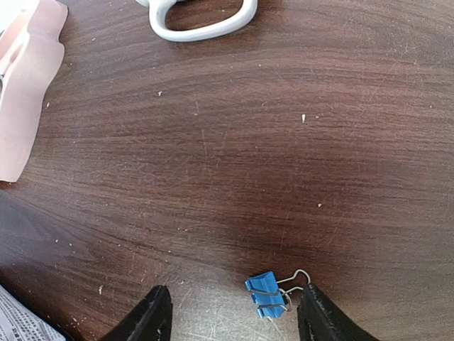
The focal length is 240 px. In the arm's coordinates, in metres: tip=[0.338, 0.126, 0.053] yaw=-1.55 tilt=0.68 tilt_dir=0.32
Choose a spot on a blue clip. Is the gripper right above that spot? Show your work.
Blue clip: at (267, 295)
Where the gripper would land: (250, 278)
Offset right in the picture ≈ 0.010 m
Offset up in the picture ≈ -0.009 m
Picture right, in the arm's axes = (cos(yaw), sin(yaw)) = (cos(-1.55), sin(-1.55)) = (0.021, -1.000)
Picture up, in the arm's axes = (-sin(yaw), cos(yaw)) = (1.000, 0.021)
Move = offset right × picture right + offset up × picture up = 0.010 × (0.021, -1.000) + (-0.009) × (1.000, 0.021) = (-0.009, -0.010) m
Target = tip + move = (0.338, 0.126) + (-0.009, -0.010) = (0.329, 0.116) m
Distance to move = √((-0.009)² + (-0.010)²) = 0.013 m
Lined up (within 0.02 m)? 0.013 < 0.02, so yes
